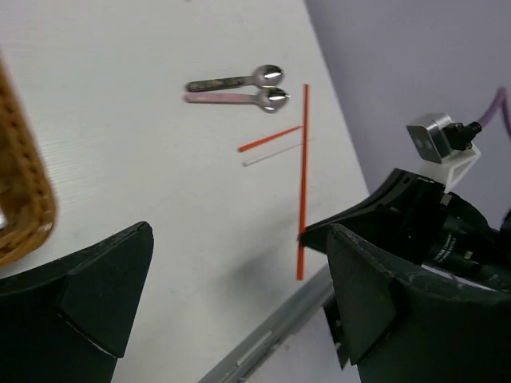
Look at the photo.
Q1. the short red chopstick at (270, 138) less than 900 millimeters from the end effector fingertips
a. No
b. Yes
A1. b.

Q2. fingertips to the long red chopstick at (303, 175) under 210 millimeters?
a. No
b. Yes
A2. a.

